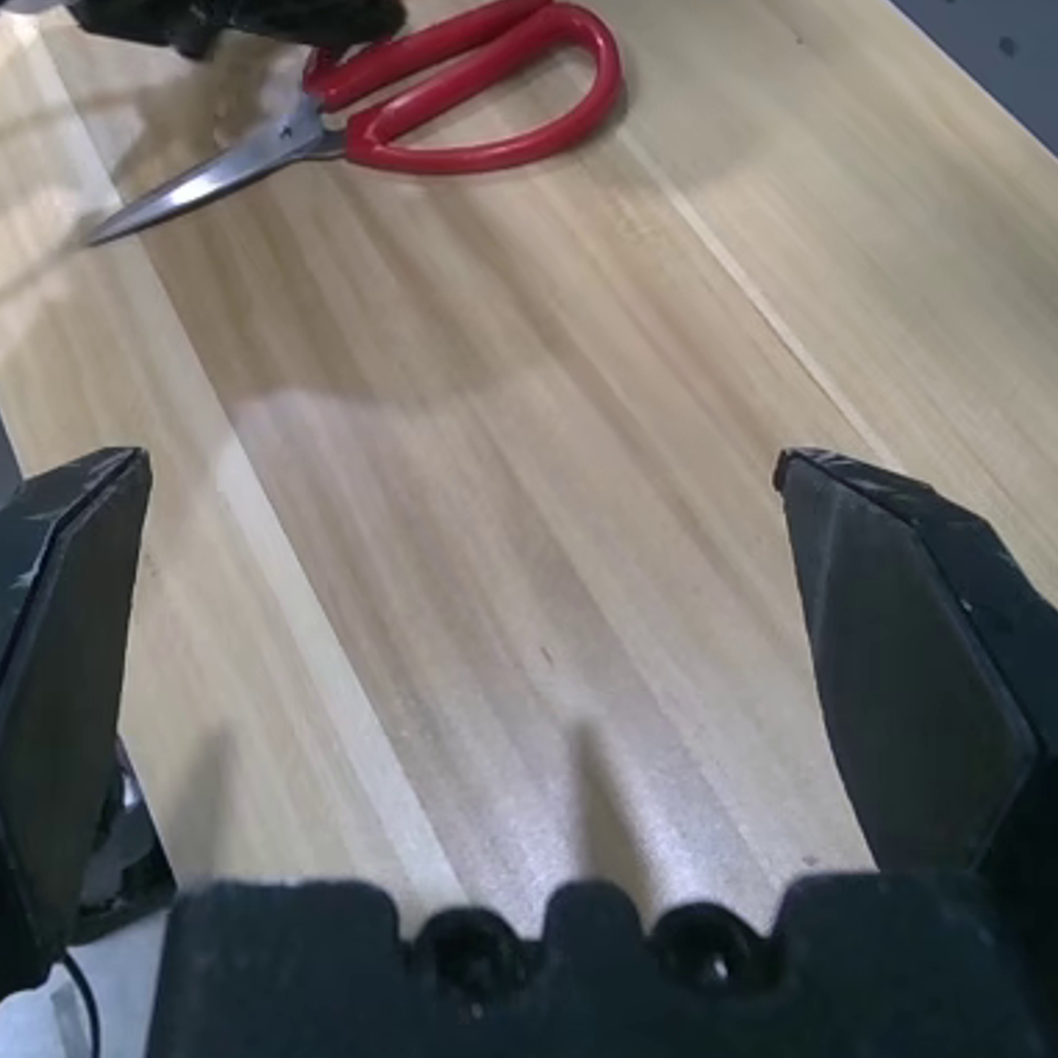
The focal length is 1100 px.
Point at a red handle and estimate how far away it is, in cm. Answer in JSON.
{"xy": [562, 23], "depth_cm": 33.7}
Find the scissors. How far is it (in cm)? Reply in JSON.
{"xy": [506, 34], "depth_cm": 33.8}
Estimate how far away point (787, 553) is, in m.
0.257
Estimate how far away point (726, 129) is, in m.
0.321
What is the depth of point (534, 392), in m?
0.283
